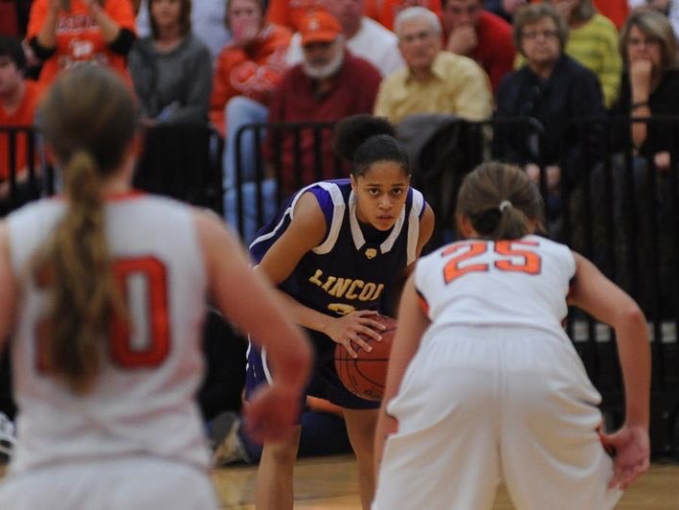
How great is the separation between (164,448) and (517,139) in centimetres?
1191

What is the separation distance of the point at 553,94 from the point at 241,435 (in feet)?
8.85

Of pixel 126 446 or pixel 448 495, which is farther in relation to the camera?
pixel 448 495

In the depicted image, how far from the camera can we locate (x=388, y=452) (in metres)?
8.47

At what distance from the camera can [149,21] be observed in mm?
20809

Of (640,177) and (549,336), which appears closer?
(549,336)

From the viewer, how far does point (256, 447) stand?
1731 centimetres

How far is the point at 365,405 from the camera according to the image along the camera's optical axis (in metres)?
12.4

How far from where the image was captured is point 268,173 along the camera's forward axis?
1866 centimetres

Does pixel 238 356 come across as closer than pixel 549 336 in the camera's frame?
No

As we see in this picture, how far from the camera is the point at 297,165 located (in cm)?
1823

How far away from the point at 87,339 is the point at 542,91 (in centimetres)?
1233

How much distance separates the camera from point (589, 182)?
17614 mm

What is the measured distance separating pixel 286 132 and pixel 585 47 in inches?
79.6

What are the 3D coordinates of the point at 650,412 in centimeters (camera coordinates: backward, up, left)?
(-1751, -89, -175)

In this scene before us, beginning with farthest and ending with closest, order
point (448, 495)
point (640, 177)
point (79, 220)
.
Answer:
point (640, 177)
point (448, 495)
point (79, 220)

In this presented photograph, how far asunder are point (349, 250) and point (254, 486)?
4.15 meters

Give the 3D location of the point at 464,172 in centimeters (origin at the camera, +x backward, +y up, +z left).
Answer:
(-1789, 48, -72)

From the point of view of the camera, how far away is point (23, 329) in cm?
606

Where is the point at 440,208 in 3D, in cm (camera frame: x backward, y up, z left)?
(-1791, 27, -58)

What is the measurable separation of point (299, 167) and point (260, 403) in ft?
38.1

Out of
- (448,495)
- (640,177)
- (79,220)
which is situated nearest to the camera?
(79,220)

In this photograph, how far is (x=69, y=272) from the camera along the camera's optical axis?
19.4ft
